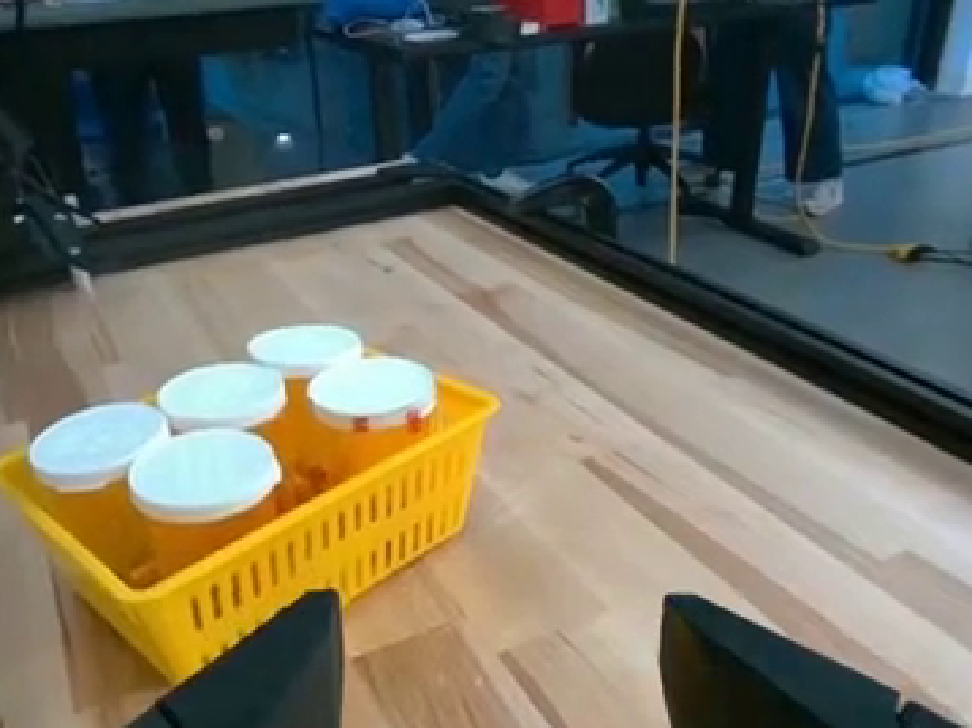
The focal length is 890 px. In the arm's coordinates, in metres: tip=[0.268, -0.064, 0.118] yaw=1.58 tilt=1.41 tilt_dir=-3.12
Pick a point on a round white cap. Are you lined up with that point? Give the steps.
Round white cap: pixel (226, 395)
Spot straight below the gripper: below the picture
Gap right in the picture: about -0.088 m
Gap up in the picture: about 0.198 m
Picture right, in the arm's axes = (cos(yaw), sin(yaw)) = (cos(1.58), sin(1.58)) = (-0.009, 1.000)
Picture up, in the arm's axes = (-sin(yaw), cos(yaw)) = (-1.000, -0.009)
Move = gap right * picture right + gap up * picture up = -0.088 * (-0.009, 1.000) + 0.198 * (-1.000, -0.009) = (-0.197, -0.090) m
New position = tip + move = (0.268, -0.064) + (-0.197, -0.090) = (0.071, -0.154) m
Distance to move = sqrt((-0.197)^2 + (-0.090)^2) = 0.217 m
Lined up (within 0.02 m)? 0.217 >= 0.02, so no
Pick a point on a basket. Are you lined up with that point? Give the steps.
Basket: pixel (381, 517)
Spot straight below the gripper: below the picture
Gap right in the picture: about -0.036 m
Gap up in the picture: about 0.170 m
Picture right, in the arm's axes = (cos(yaw), sin(yaw)) = (cos(1.58), sin(1.58)) = (-0.009, 1.000)
Picture up, in the arm's axes = (-sin(yaw), cos(yaw)) = (-1.000, -0.009)
Move = gap right * picture right + gap up * picture up = -0.036 * (-0.009, 1.000) + 0.170 * (-1.000, -0.009) = (-0.170, -0.038) m
New position = tip + move = (0.268, -0.064) + (-0.170, -0.038) = (0.098, -0.102) m
Distance to move = sqrt((-0.170)^2 + (-0.038)^2) = 0.174 m
Lined up (within 0.02 m)? 0.174 >= 0.02, so no
